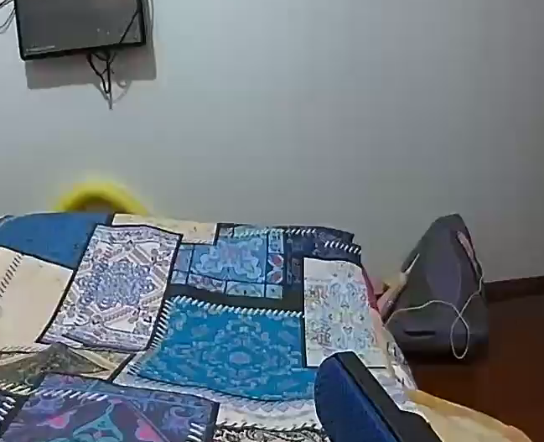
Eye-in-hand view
(1) How far is the dark bag at column 441, row 289 located from the bed at column 474, row 432, in m? Roughly is fine. Just the number.
Solution: 1.1
(2) Can you tell how much farther the camera is from the point at column 113, row 101 than from the bed at column 474, row 432, in m? Roughly is fine. Just the number.
Solution: 1.1
(3) Let me know the depth of the dark bag at column 441, row 289. (in m) Roughly is fine. Just the number.
Solution: 1.6
(4) Which one is more distant from the lens: the point at column 156, row 359 or the point at column 322, row 395?
Solution: point at column 156, row 359
(5) How far into the scene is the point at column 502, row 202, counting from the camera, in m? Roughly is fine. Just the number.
Solution: 1.8
